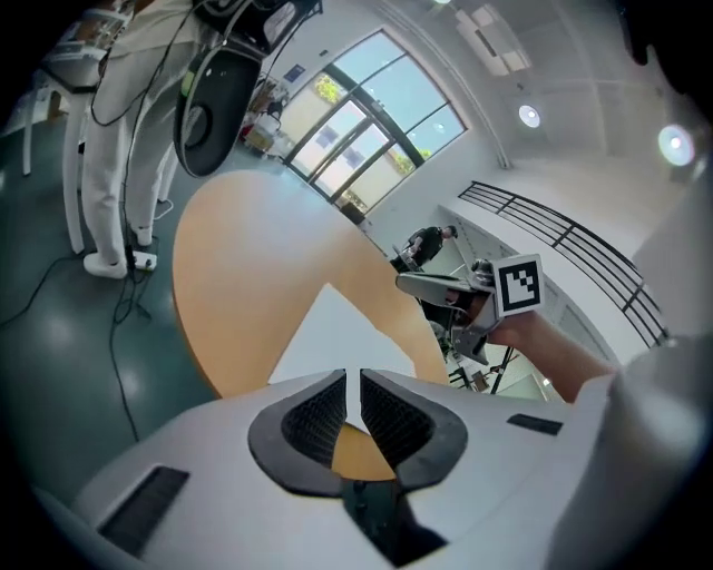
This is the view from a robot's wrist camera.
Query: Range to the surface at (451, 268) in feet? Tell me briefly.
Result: About 18.2 feet.
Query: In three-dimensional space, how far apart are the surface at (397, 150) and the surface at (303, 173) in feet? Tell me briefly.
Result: About 7.8 feet apart.
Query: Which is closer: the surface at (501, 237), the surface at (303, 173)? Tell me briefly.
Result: The surface at (501, 237) sits closer.
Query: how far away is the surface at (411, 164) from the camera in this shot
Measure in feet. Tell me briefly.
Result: The camera is 11.6 feet from the surface at (411, 164).
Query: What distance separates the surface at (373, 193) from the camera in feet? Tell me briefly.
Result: Depth: 13.1 feet.
